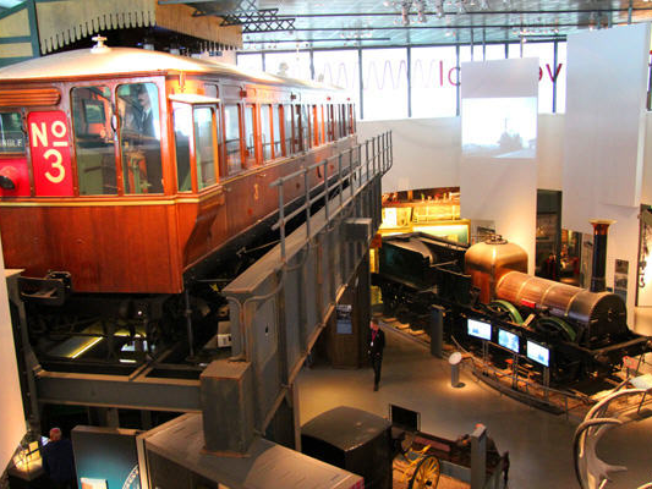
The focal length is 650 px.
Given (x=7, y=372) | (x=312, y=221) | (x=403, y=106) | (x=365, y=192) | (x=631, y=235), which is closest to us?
(x=7, y=372)

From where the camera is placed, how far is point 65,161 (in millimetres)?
6679

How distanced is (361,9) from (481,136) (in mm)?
6096

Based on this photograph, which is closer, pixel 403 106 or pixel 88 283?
pixel 88 283

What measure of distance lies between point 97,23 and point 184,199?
4666 millimetres

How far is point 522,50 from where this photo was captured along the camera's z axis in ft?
78.8

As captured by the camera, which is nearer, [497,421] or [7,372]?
[7,372]

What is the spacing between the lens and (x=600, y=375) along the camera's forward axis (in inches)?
563

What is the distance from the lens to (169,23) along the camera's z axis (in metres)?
11.2

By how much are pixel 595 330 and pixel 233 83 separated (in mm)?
9881

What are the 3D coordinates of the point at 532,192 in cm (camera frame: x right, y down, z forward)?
(653, -164, 2060)

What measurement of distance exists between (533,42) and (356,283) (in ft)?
51.6

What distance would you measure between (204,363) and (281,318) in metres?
1.15

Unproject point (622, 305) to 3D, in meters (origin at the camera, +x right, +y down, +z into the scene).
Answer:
(6.55, 1.34, 14.47)

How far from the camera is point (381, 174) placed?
15.3 meters

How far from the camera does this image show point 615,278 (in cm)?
1859

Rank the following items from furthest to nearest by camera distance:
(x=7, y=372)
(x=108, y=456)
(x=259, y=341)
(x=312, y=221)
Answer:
1. (x=312, y=221)
2. (x=108, y=456)
3. (x=259, y=341)
4. (x=7, y=372)

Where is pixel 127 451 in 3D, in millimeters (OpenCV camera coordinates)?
(-2136, 2235, 6986)

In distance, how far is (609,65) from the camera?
1724cm

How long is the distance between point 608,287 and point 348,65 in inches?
489

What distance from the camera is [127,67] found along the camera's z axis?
6445 mm

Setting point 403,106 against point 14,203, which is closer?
point 14,203

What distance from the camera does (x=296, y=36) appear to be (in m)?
21.6
